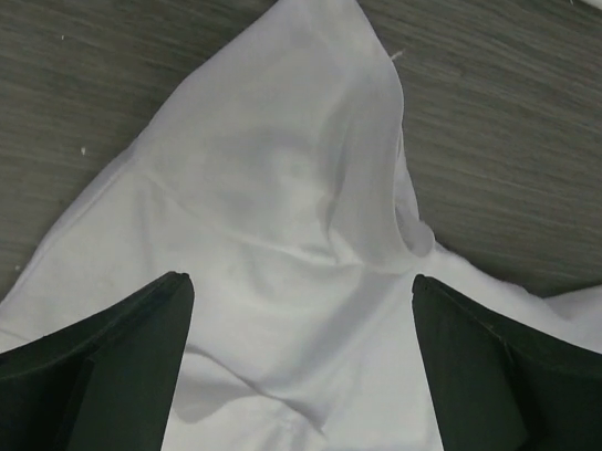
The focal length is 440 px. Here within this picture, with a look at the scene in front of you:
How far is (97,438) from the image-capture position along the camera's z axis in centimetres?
8.2

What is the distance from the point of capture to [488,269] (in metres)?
0.289

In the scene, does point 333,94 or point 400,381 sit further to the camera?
point 400,381

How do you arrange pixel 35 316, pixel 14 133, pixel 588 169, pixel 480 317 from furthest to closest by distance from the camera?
pixel 588 169
pixel 35 316
pixel 14 133
pixel 480 317

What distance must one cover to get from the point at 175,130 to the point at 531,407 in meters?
0.189

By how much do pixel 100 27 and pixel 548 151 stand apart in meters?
0.259

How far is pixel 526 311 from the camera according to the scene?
292 mm

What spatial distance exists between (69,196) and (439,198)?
0.677ft

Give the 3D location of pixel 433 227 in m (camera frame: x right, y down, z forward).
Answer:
(0.082, 0.001, 0.269)

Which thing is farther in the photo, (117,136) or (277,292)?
(277,292)

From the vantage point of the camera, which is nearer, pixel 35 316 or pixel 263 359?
pixel 35 316

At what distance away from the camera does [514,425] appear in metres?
0.075

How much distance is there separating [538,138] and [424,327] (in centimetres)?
18.9

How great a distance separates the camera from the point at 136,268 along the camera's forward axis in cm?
24.0

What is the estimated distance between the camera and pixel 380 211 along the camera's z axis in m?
0.234

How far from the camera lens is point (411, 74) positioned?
0.766 ft

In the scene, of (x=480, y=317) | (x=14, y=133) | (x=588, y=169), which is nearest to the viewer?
(x=480, y=317)

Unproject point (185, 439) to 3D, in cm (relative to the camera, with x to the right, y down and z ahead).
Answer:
(-7.7, 14.3, 28.8)

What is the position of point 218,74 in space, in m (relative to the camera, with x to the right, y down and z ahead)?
(-0.039, -0.072, 0.207)

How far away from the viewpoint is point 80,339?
86mm

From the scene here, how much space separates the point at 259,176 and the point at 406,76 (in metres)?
0.096

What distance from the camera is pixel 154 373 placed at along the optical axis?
111 mm

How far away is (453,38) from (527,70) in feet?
0.169
